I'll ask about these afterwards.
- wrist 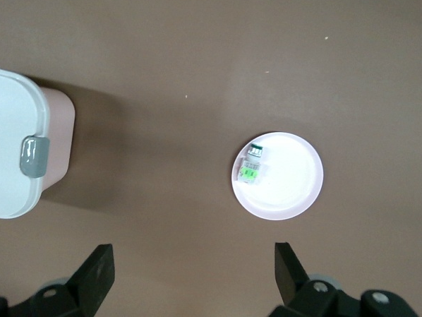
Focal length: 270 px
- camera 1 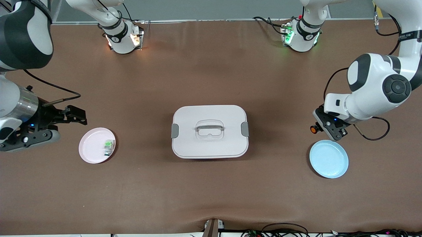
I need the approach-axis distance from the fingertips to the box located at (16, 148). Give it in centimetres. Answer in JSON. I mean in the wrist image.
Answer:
{"answer_cm": 26.6}
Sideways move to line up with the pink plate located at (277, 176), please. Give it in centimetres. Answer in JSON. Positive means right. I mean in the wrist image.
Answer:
{"right_cm": 15.0}
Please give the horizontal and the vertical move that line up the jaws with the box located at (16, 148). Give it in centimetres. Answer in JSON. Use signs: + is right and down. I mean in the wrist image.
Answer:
{"right_cm": -29.2, "down_cm": -3.1}
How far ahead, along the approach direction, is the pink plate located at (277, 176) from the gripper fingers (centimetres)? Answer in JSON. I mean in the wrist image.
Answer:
{"answer_cm": 40.3}
